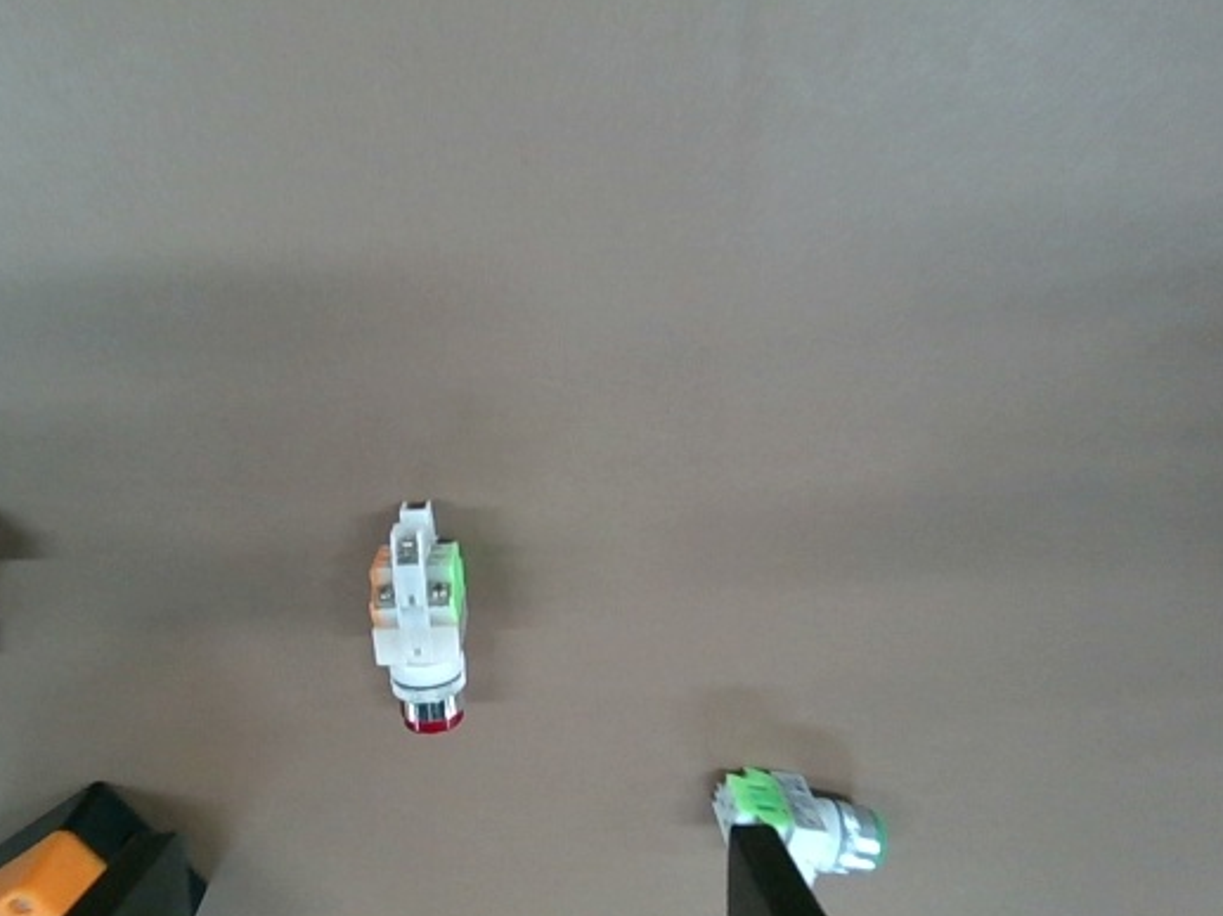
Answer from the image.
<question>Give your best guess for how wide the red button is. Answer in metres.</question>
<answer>Around 0.032 m, I'd say.</answer>
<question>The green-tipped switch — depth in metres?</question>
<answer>0.354 m from the camera.</answer>
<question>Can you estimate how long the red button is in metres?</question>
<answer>Estimated 0.084 m.</answer>
